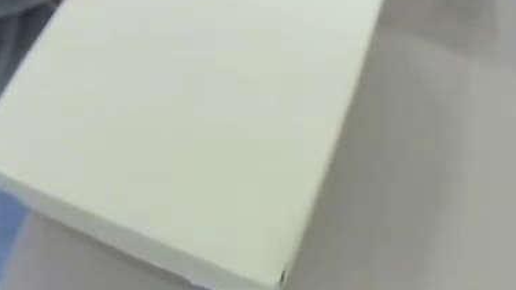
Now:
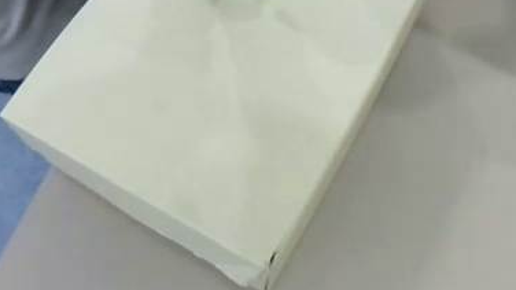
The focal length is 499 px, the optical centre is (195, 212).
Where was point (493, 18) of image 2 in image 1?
[452, 7]
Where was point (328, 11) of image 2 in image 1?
[297, 19]
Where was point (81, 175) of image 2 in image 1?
[66, 214]
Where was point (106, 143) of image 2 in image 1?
[90, 178]
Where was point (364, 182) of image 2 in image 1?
[349, 186]
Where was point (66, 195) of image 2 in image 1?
[49, 238]
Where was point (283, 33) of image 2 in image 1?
[255, 46]
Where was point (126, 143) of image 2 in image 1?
[111, 176]
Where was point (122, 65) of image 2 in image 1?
[96, 96]
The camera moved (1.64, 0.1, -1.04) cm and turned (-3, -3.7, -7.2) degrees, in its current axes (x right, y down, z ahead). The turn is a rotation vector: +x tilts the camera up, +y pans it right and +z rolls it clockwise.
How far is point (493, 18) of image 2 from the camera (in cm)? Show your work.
Same point in image 1: (452, 7)
Lens distortion: too large to triangulate
Estimated depth ≈ 44.6 cm
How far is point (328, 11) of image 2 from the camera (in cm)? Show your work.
Same point in image 1: (297, 19)
Lens distortion: too large to triangulate
Estimated depth ≈ 32.8 cm
